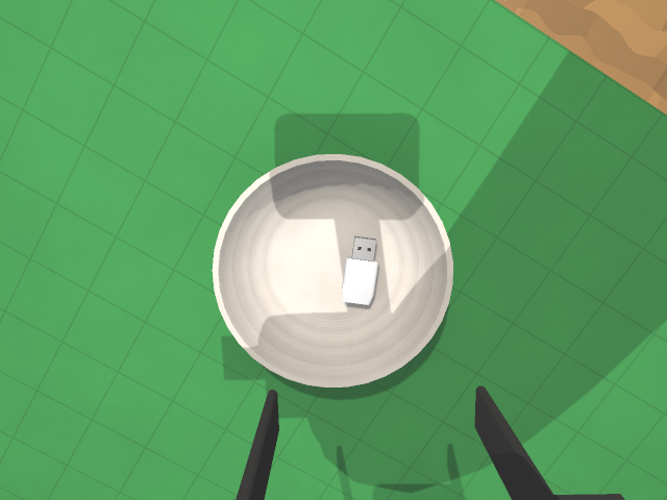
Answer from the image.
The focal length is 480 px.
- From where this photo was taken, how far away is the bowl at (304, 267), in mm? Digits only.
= 272
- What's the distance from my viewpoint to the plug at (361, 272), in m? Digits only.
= 0.26
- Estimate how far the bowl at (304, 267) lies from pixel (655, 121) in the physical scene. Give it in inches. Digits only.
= 8
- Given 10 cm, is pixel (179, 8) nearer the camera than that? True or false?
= False.
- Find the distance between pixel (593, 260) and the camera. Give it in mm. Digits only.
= 273
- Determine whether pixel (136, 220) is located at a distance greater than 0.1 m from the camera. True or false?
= True.
